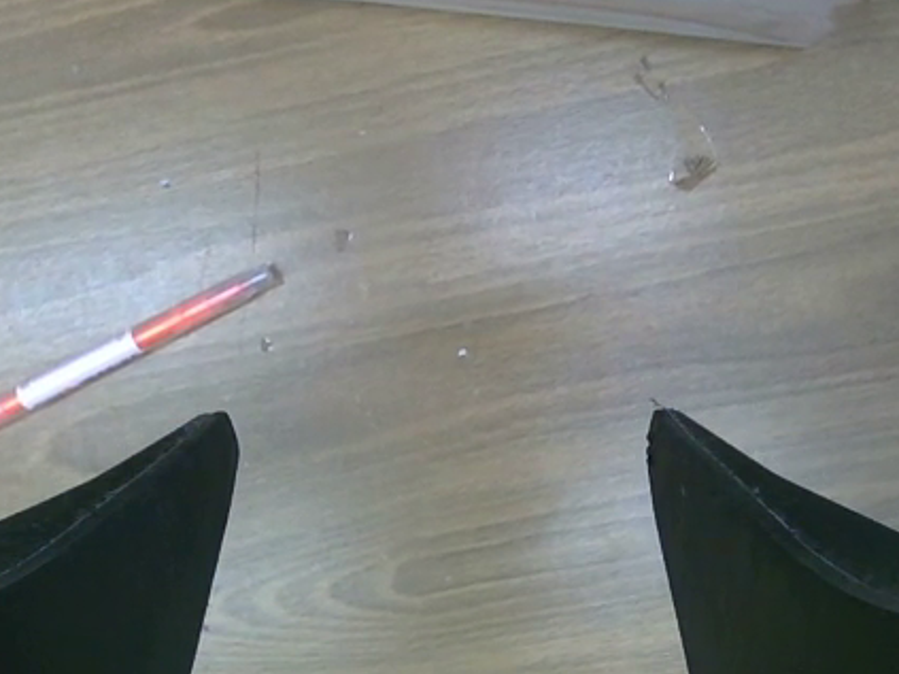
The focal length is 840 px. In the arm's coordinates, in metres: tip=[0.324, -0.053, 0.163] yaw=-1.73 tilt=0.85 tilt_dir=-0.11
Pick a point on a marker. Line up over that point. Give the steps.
Marker: pixel (241, 290)
Going straight down, the gripper lands at: (477, 367)
Error right in the picture ≈ -0.084 m
Error up in the picture ≈ 0.028 m
Picture right, in the arm's axes = (cos(yaw), sin(yaw)) = (cos(-1.73), sin(-1.73)) = (-0.159, -0.987)
Picture up, in the arm's axes = (-sin(yaw), cos(yaw)) = (0.987, -0.159)
Move = error right · picture right + error up · picture up = -0.084 · (-0.159, -0.987) + 0.028 · (0.987, -0.159) = (0.041, 0.078) m
Goal = tip + move = (0.324, -0.053) + (0.041, 0.078) = (0.365, 0.025) m
Length of the move = √(0.041² + 0.078²) = 0.088 m
Lined up to begin with (within 0.02 m)? 0.088 ≥ 0.02, so no
